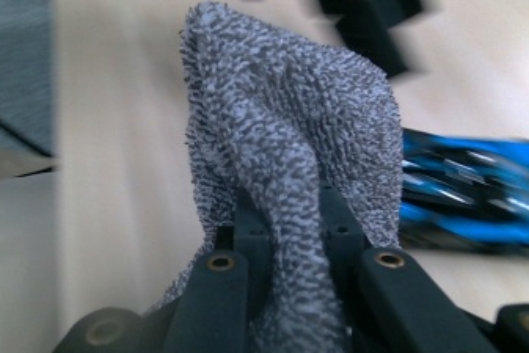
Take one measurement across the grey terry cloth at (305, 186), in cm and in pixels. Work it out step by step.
Real size ~ 6.7 cm
Edge pixels: (194, 194), (400, 180)
Size in the image = sqrt((400 - 194)**2 + (194 - 180)**2) = 206 px
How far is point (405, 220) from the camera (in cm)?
17.2
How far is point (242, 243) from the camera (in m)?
0.078
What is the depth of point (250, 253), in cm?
7.8
